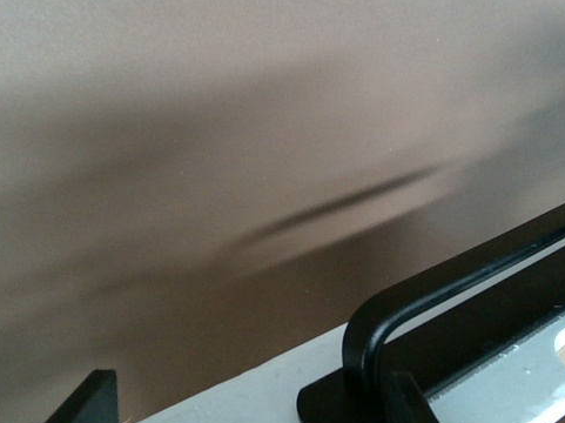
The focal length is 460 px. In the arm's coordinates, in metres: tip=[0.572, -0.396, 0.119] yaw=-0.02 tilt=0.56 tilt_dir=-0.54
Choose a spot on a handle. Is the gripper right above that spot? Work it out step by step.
Handle: at (419, 293)
Going straight down, the gripper lands at: (160, 252)
Gap right in the picture ≈ 0.056 m
Gap up in the picture ≈ 0.030 m, ignoring height (the point only appears below the landing spot because of the viewpoint)
Picture right, in the arm's axes = (cos(yaw), sin(yaw)) = (cos(-0.02), sin(-0.02)) = (1.000, -0.020)
Picture up, in the arm's axes = (-sin(yaw), cos(yaw)) = (0.020, 1.000)
Move = gap right · picture right + gap up · picture up = 0.056 · (1.000, -0.020) + 0.030 · (0.020, 1.000) = (0.057, 0.029) m
Target = tip + move = (0.572, -0.396) + (0.057, 0.029) = (0.629, -0.367) m
Length of the move = √(0.057² + 0.029²) = 0.064 m
Lined up (within 0.02 m)? 0.064 ≥ 0.02, so no
